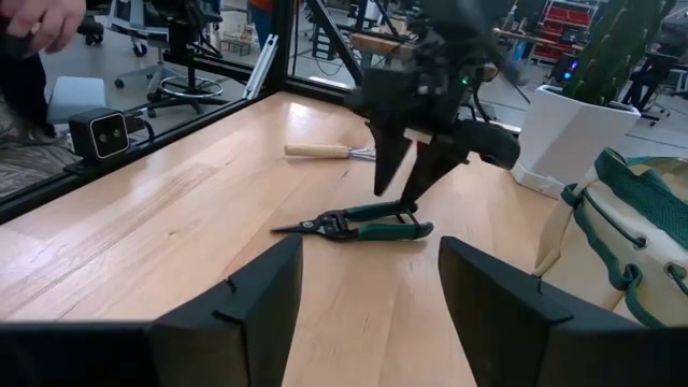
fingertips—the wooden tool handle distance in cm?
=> about 38.3 cm
